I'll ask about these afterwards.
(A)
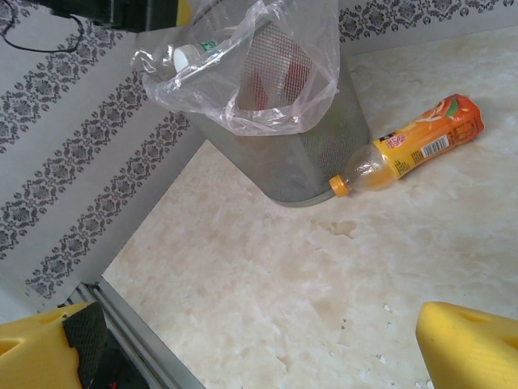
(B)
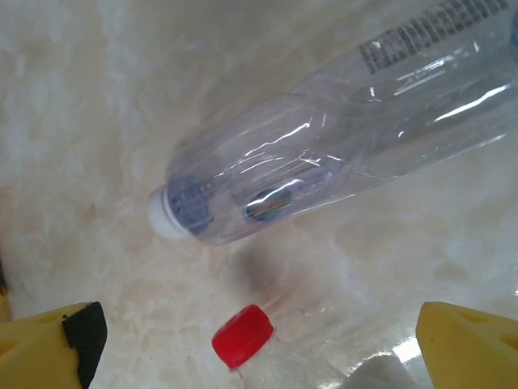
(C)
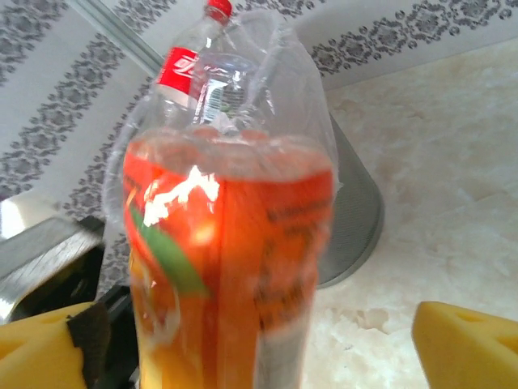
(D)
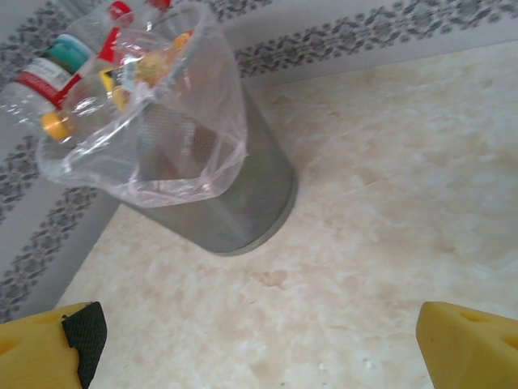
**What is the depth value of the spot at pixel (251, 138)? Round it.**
approximately 0.41 meters

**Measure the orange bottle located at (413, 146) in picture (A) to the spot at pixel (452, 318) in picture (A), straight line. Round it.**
approximately 0.38 meters

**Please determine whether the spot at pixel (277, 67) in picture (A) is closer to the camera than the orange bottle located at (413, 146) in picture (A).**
yes

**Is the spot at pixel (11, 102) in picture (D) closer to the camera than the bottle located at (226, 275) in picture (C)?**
no

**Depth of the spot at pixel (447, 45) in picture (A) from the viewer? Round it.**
approximately 0.57 meters

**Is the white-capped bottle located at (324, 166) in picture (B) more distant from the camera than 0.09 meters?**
yes

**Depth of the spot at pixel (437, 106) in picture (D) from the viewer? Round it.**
approximately 0.46 meters

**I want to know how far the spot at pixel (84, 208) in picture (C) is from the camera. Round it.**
approximately 0.69 meters

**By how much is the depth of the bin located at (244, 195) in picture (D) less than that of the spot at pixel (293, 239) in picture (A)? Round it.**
0.07 meters

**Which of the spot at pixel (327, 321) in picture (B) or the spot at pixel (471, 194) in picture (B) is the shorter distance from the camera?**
the spot at pixel (471, 194) in picture (B)

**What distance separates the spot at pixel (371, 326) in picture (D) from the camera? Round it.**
approximately 0.35 meters

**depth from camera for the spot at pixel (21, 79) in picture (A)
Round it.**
approximately 0.64 meters

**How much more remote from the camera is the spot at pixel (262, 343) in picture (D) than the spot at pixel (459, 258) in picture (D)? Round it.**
approximately 0.06 meters

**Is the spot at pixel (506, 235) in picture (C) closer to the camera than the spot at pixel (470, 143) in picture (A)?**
yes

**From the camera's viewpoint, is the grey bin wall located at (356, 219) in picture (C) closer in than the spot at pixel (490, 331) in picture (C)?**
no

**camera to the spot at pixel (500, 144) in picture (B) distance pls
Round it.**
approximately 0.14 meters

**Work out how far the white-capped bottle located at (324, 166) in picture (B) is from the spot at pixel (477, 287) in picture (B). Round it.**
approximately 0.09 meters

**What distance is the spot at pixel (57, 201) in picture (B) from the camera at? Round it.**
approximately 0.26 meters

